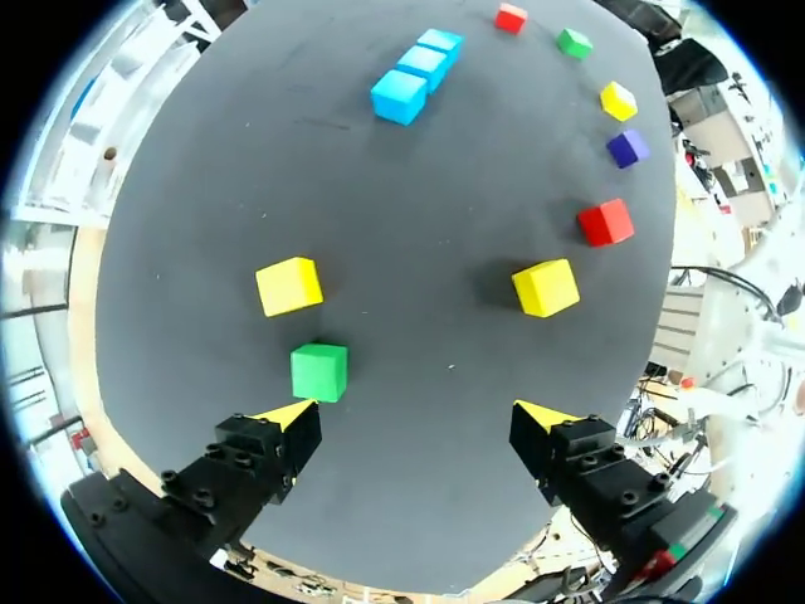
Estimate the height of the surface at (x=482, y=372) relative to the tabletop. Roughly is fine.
0 mm

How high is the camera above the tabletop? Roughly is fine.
178 mm

